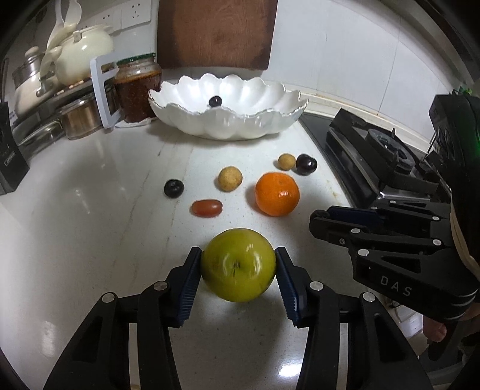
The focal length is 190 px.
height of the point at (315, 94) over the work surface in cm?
4.6
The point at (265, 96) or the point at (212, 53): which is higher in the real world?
point at (212, 53)
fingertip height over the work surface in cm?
2.3
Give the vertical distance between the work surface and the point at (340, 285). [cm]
0.0
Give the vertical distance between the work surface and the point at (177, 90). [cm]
5.0
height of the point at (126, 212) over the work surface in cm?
0.0
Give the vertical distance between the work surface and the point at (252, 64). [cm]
10.5
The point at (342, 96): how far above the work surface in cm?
6.4
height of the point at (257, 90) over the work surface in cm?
4.1
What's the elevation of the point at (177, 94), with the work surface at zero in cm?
4.3
